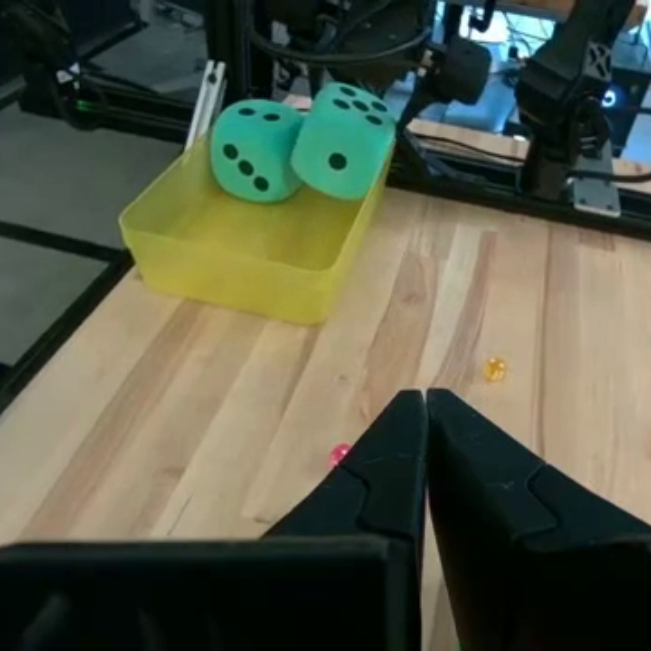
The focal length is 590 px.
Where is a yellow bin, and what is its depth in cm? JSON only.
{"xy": [192, 254], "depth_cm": 47.3}
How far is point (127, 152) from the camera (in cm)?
242.2
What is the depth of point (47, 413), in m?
0.413
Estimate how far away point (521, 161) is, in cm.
72.0
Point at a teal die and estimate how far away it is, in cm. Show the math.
Location: (257, 127)
Edges: (254, 201), (257, 100)
Size in pixels = √((257 − 254)² + (201 − 100)²) = 101 px
Physical size ≈ 10.2 cm
Distance = focal length × physical size / size in pixels = 590 × 10.2 / 101 = 59.6 cm
